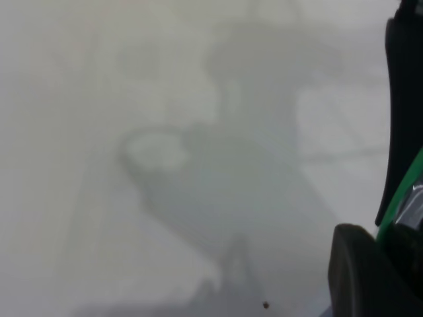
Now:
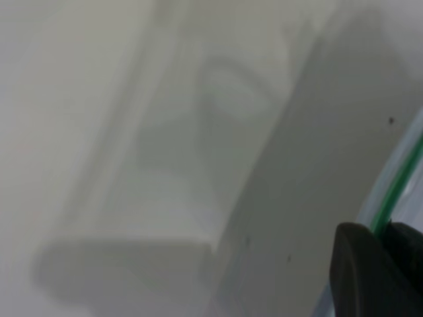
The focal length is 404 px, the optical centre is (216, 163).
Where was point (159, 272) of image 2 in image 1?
out of view
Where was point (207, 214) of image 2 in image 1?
out of view
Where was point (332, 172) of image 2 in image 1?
out of view
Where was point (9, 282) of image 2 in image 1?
out of view
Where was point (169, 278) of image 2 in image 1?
out of view
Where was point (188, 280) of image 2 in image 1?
out of view
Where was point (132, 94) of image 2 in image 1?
out of view
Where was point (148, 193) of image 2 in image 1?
out of view
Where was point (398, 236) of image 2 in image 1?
on the gripper
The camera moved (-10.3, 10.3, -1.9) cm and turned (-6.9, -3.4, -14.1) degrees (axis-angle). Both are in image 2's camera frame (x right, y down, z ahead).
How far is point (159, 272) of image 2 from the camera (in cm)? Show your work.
In image 1: out of view, so can't triangulate
Depth by eye ≈ 23.9 cm
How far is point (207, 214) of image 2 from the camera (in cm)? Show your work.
In image 1: out of view, so can't triangulate
Depth by eye ≈ 25.1 cm
